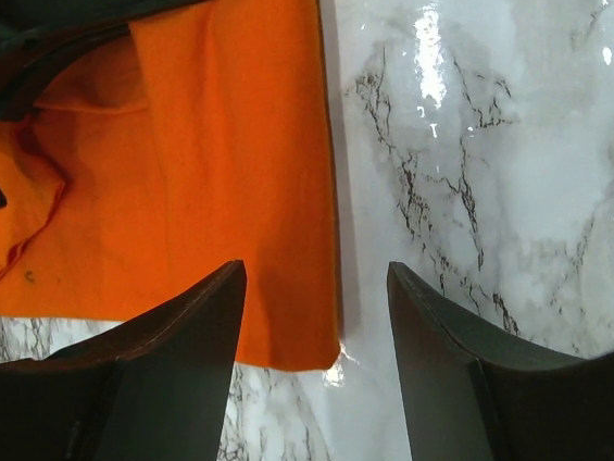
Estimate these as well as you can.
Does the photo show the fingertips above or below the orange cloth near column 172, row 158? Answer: below
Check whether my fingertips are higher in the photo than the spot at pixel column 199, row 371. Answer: yes
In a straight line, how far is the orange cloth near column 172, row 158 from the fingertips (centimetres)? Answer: 8.4 cm
